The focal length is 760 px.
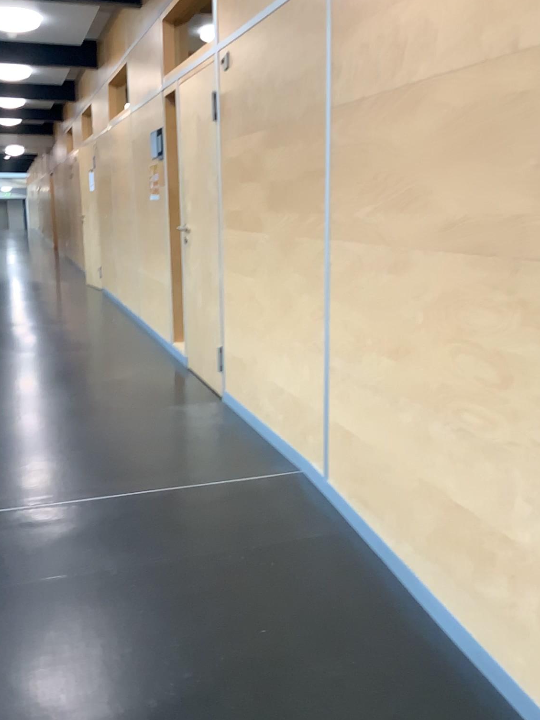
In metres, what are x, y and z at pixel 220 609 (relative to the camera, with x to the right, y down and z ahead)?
(-0.16, 0.80, 2.44)

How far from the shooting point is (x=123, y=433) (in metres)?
4.02

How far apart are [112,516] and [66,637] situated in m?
0.79

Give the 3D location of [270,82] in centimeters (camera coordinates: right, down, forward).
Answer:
(0, -129, 349)

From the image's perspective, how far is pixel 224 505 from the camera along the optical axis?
3.17 meters

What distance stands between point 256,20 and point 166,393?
2.29m

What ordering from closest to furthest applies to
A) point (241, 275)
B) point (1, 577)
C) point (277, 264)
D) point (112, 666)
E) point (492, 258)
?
1. point (492, 258)
2. point (112, 666)
3. point (1, 577)
4. point (277, 264)
5. point (241, 275)

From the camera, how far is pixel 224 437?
4.02m

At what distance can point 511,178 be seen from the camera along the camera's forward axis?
188 cm

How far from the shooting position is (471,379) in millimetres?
2120

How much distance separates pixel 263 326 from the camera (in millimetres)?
3898

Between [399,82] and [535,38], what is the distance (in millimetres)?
665

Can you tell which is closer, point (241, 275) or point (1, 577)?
point (1, 577)

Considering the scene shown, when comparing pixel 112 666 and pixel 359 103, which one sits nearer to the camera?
pixel 112 666

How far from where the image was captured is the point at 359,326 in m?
2.80

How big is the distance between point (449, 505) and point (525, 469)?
41cm

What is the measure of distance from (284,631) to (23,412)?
2567mm

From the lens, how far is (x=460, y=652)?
2249 millimetres

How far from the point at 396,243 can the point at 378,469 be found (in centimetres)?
82

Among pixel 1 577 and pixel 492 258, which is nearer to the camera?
pixel 492 258

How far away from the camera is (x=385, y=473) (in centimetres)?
269

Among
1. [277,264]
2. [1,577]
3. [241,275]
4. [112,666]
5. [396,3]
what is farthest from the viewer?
[241,275]

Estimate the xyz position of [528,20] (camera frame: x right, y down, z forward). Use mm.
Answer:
(611, -801, 1776)
